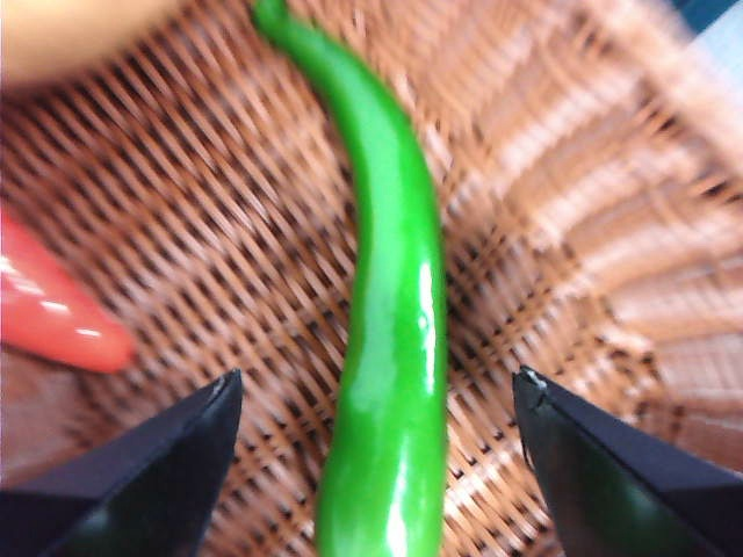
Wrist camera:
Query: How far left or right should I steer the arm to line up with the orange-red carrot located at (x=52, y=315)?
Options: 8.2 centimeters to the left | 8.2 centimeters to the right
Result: 8.2 centimeters to the left
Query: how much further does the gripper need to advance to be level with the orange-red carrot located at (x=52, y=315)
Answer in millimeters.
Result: 7 millimeters
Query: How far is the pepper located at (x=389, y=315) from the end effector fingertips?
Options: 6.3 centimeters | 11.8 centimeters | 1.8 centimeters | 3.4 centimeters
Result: 1.8 centimeters
